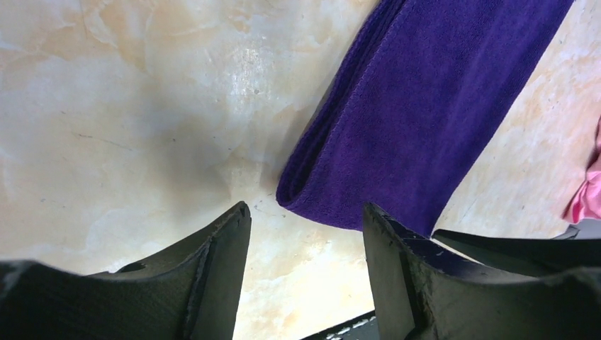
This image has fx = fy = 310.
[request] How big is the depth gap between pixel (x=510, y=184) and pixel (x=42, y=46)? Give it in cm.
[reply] Around 25.2 centimetres
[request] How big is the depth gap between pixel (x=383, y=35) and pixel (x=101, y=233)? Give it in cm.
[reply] Around 3.0 centimetres
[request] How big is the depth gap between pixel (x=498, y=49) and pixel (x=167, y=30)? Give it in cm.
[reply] Around 10.1 centimetres
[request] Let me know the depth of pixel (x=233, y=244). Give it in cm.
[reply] Around 11.1 centimetres
